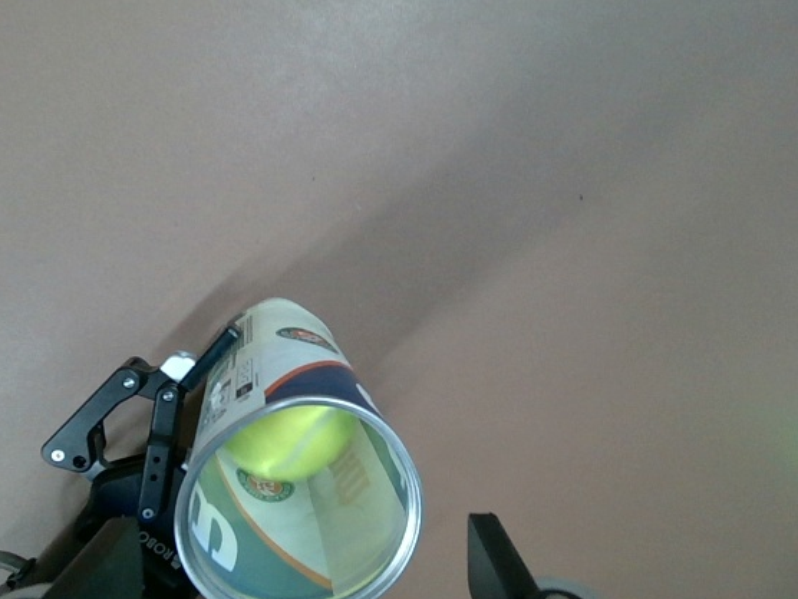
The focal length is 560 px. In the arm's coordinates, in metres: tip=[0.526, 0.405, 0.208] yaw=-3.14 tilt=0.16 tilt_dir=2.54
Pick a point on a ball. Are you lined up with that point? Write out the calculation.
Ball: at (290, 443)
Going straight down, the gripper lands at: (292, 434)
Gap right in the picture ≈ -0.001 m
Gap up in the picture ≈ -0.004 m
Picture right, in the arm's axes = (cos(yaw), sin(yaw)) = (cos(-3.14), sin(-3.14)) = (-1.000, -0.002)
Picture up, in the arm's axes = (-sin(yaw), cos(yaw)) = (0.002, -1.000)
Move = gap right × picture right + gap up × picture up = -0.001 × (-1.000, -0.002) + (-0.004) × (0.002, -1.000) = (0.001, 0.004) m
New position = tip + move = (0.526, 0.405) + (0.001, 0.004) = (0.527, 0.409) m
Distance to move = √(0.001² + 0.004²) = 0.004 m
Lined up (within 0.02 m)? 0.004 < 0.02, so yes
